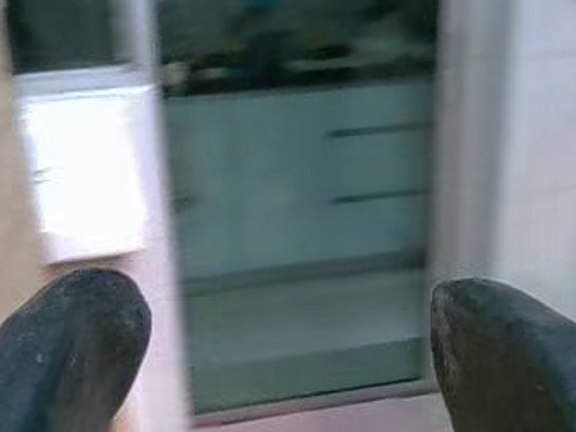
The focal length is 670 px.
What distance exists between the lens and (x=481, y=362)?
8.6 cm

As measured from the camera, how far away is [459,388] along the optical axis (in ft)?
0.311

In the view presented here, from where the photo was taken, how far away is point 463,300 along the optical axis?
3.76 inches

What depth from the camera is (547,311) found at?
0.084m

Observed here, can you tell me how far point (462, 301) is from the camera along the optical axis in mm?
96

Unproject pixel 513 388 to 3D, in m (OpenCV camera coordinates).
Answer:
(0.025, 0.020, 0.077)

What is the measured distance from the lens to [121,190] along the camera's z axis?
75.5cm

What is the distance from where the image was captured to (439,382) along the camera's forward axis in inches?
4.04

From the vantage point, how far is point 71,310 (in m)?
0.079

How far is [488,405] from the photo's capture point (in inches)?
3.30

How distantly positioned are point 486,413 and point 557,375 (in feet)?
0.053

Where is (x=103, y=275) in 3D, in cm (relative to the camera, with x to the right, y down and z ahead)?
(-2.7, 0.9, 9.4)

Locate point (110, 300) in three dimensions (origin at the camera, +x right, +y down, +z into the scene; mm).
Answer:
(-24, 11, 88)
